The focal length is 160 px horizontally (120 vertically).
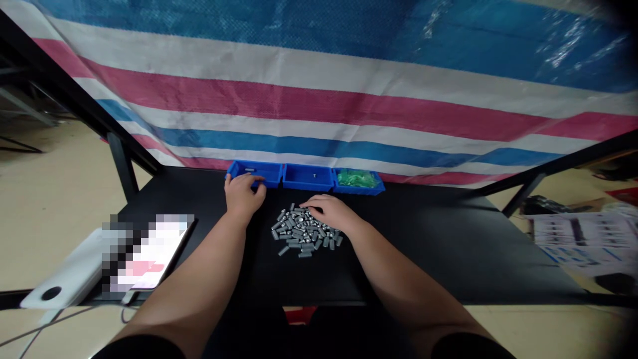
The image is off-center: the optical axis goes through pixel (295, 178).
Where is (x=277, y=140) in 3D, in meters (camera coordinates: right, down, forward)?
(-0.045, -0.126, 0.384)

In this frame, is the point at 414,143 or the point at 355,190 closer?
the point at 414,143

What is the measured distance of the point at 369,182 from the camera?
45.6cm

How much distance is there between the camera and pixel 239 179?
1.225 ft

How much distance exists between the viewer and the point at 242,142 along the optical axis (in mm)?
392

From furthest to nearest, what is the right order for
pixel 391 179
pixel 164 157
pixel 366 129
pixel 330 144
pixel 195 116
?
1. pixel 164 157
2. pixel 391 179
3. pixel 330 144
4. pixel 366 129
5. pixel 195 116

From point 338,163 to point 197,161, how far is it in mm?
433

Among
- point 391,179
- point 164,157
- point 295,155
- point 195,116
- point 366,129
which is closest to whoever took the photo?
point 195,116

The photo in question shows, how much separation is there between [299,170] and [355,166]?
0.17 meters

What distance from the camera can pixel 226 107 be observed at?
29.1 cm

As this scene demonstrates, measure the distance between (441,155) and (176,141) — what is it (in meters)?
0.69

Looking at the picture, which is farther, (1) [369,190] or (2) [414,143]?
(1) [369,190]

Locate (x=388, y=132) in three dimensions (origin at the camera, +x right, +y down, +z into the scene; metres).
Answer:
(0.211, -0.138, 0.354)

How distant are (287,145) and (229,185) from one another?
196mm

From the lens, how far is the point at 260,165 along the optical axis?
489 millimetres

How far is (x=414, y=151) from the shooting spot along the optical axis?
409mm

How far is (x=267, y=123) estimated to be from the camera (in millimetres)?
327

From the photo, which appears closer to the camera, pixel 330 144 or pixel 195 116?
pixel 195 116

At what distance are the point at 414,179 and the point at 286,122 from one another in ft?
1.70

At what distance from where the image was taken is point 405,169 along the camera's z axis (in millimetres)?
486

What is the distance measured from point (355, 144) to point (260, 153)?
258 mm

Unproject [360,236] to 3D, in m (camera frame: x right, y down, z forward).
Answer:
(0.133, 0.156, 0.319)

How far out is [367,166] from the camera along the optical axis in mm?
482
